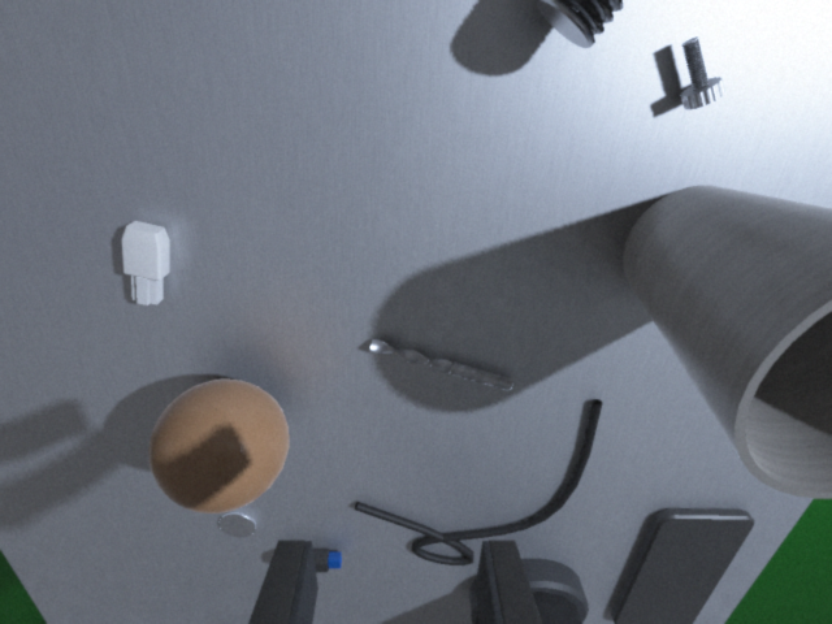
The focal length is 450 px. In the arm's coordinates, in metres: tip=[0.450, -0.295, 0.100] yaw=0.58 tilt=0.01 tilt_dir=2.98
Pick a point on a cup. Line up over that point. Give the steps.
Cup: at (742, 316)
Going straight down, the gripper lands at: (404, 297)
Error right in the picture: about 0.099 m
Error up in the picture: about 0.045 m (as if seen from straight overhead; perspective puts the point's pixel below the landing spot)
Picture right, in the arm's axes = (cos(yaw), sin(yaw)) = (cos(0.58), sin(0.58)) = (0.836, 0.548)
Picture up, in the arm's axes = (-sin(yaw), cos(yaw)) = (-0.548, 0.836)
Move = error right * picture right + error up * picture up = 0.099 * (0.836, 0.548) + 0.045 * (-0.548, 0.836) = (0.058, 0.092) m
Goal = tip + move = (0.450, -0.295) + (0.058, 0.092) = (0.508, -0.203) m
Distance to move = sqrt(0.058^2 + 0.092^2) = 0.109 m
Lined up to begin with (within 0.02 m)? 0.109 >= 0.02, so no
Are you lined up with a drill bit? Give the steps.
Drill bit: at (445, 365)
Going straight down, the gripper lands at: (404, 297)
Error right in the picture: about 0.023 m
Error up in the picture: about -0.039 m
Picture right, in the arm's axes = (cos(yaw), sin(yaw)) = (cos(0.58), sin(0.58)) = (0.836, 0.548)
Picture up, in the arm's axes = (-sin(yaw), cos(yaw)) = (-0.548, 0.836)
Move = error right * picture right + error up * picture up = 0.023 * (0.836, 0.548) + (-0.039) * (-0.548, 0.836) = (0.041, -0.020) m
Goal = tip + move = (0.450, -0.295) + (0.041, -0.020) = (0.491, -0.315) m
Distance to move = sqrt(0.041^2 + (-0.020)^2) = 0.046 m
Lined up (within 0.02 m)? 0.046 >= 0.02, so no
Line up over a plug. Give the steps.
Plug: at (146, 260)
Going straight down, the gripper lands at: (404, 297)
Error right in the picture: about -0.119 m
Error up in the picture: about 0.022 m
Picture right, in the arm's axes = (cos(yaw), sin(yaw)) = (cos(0.58), sin(0.58)) = (0.836, 0.548)
Picture up, in the arm's axes = (-sin(yaw), cos(yaw)) = (-0.548, 0.836)
Move = error right * picture right + error up * picture up = -0.119 * (0.836, 0.548) + 0.022 * (-0.548, 0.836) = (-0.112, -0.047) m
Goal = tip + move = (0.450, -0.295) + (-0.112, -0.047) = (0.338, -0.342) m
Distance to move = sqrt((-0.112)^2 + (-0.047)^2) = 0.121 m
Lined up to begin with (within 0.02 m)? 0.121 >= 0.02, so no
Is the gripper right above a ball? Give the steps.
Ball: at (219, 446)
Going straight down, the gripper lands at: (404, 297)
Error right in the picture: about -0.082 m
Error up in the picture: about -0.049 m
Picture right, in the arm's axes = (cos(yaw), sin(yaw)) = (cos(0.58), sin(0.58)) = (0.836, 0.548)
Picture up, in the arm's axes = (-sin(yaw), cos(yaw)) = (-0.548, 0.836)
Move = error right * picture right + error up * picture up = -0.082 * (0.836, 0.548) + (-0.049) * (-0.548, 0.836) = (-0.042, -0.086) m
Goal = tip + move = (0.450, -0.295) + (-0.042, -0.086) = (0.408, -0.381) m
Distance to move = sqrt((-0.042)^2 + (-0.086)^2) = 0.096 m
Lined up (within 0.02 m)? 0.096 >= 0.02, so no
